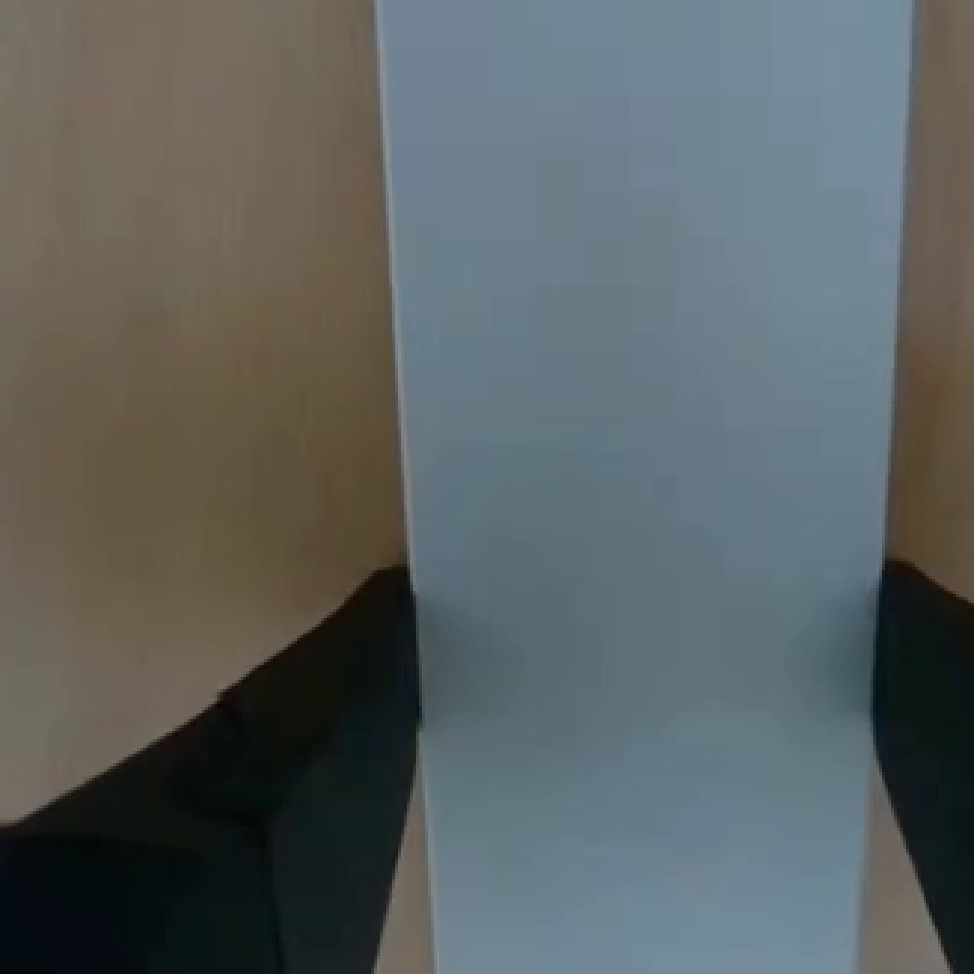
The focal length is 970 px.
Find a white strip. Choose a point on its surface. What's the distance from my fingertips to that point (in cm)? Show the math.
Where the fingertips would meet: pixel (632, 618), depth ≈ 11.0 cm
White strip: pixel (648, 51), depth ≈ 8.9 cm
Forward = object depth − fingertip depth = 8.9 − 11.0 = -2.1 cm
Right of the fingertips ≈ 0.0 cm
Down from the fingertips ≈ -5.6 cm
Straight-line distance = √(forward² + right² + down²) = √((-2.1)² + 0.0² + (-5.6)²) = 6.0 cm
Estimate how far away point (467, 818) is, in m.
0.108
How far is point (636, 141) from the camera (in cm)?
9.0
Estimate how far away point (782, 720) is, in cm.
10.4
